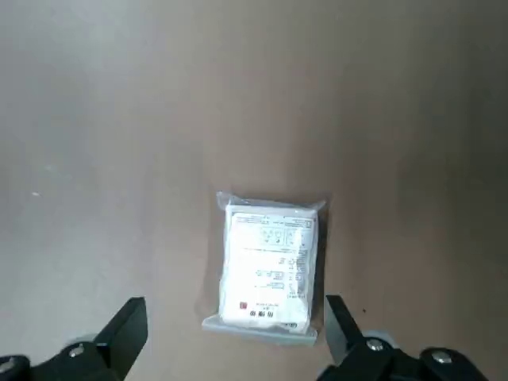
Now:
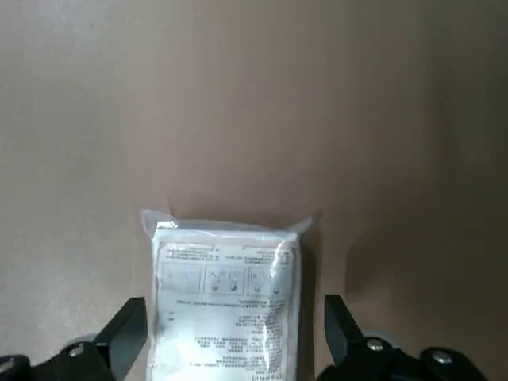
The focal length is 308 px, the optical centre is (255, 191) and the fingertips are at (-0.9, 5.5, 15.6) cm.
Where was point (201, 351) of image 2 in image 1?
[257, 278]
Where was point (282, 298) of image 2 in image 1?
[306, 249]
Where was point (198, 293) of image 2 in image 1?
[256, 243]
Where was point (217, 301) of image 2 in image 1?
[268, 248]
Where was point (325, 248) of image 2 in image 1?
[333, 219]
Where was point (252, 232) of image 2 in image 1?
[289, 208]
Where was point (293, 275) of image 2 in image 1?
[313, 235]
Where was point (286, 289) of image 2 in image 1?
[309, 243]
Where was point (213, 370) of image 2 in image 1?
[265, 290]
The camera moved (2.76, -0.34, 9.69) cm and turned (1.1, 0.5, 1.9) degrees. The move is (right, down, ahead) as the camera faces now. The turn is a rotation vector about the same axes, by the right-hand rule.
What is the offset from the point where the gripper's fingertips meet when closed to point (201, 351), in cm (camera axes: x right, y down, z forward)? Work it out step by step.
Same point in image 1: (257, 278)
Lens distortion: small
Without the rotation = (257, 278) rotated by (-1.1, -0.5, -1.9) degrees = (257, 284)
Parallax in y = 284 - 351 = -67 px
Pixels from centre = 284 - 191 = 93 px
Depth = (focal length * move down - pixels from centre * move ahead) / parallax = (308 * (-0.34) - 93 * 9.69) / (-67) = (-104.72 - 901.17) / (-67) = -1005.89 / (-67) = 15.0 cm
Right of the camera = (x - centre x) * depth / focal length = (201 - 255) * 15.0 / 308 = -2.6 cm
Down from the camera = (y - centre y) * depth / focal length = (351 - 191) * 15.0 / 308 = 7.8 cm
From the fingertips = (right, down, depth) - fingertips = (-2.6, 7.8, 15.0) - (-0.9, 5.5, 15.6) = (-1.7, 2.3, -0.6) cm
If I closed now, would that point be between the fingertips? no
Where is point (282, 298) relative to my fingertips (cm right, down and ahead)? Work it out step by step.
Same point in image 1: (306, 249)
Lens distortion: small
Without the rotation = (306, 249) rotated by (-1.1, -0.5, -1.9) degrees = (305, 253)
Parallax in y = 253 - 298 = -45 px
Pixels from centre = 253 - 191 = 62 px
Depth = (focal length * move down - pixels from centre * move ahead) / parallax = (308 * (-0.34) - 62 * 9.69) / (-45) = (-104.72 - 600.78) / (-45) = -705.5 / (-45) = 15.7 cm
Right of the camera = (x - centre x) * depth / focal length = (282 - 255) * 15.7 / 308 = 1.4 cm
Down from the camera = (y - centre y) * depth / focal length = (298 - 191) * 15.7 / 308 = 5.5 cm
From the fingertips = (right, down, depth) - fingertips = (1.4, 5.5, 15.7) - (-0.9, 5.5, 15.6) = (2.3, 0.0, 0.1) cm
If I closed now, would that point be between the fingertips? maybe
